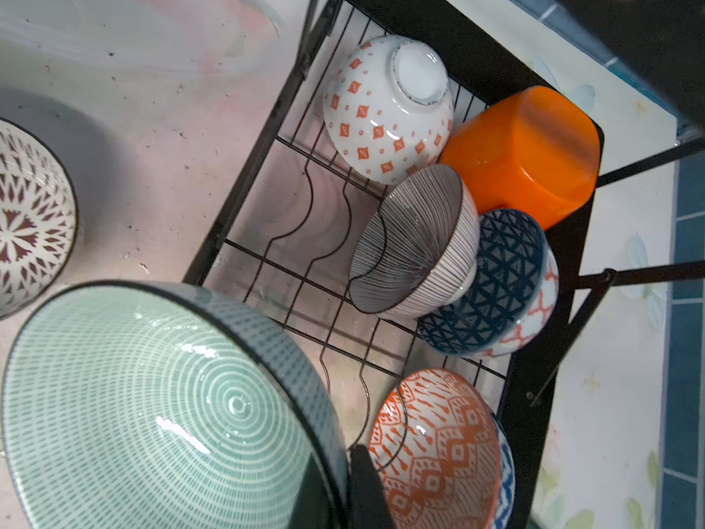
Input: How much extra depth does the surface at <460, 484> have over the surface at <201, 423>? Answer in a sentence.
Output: The surface at <460, 484> sits 11.7cm further back.
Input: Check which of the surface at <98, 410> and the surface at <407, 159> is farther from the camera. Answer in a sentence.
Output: The surface at <407, 159> is the farther one.
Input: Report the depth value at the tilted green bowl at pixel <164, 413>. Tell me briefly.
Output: Looks like 12.5cm.
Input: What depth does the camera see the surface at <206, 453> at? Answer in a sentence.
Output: The depth is 12.7cm.
